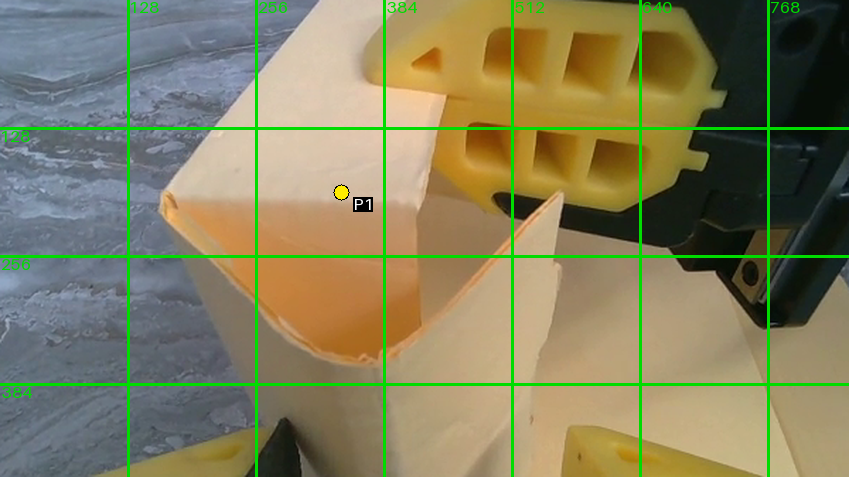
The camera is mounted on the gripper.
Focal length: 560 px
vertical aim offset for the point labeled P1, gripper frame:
5 cm up
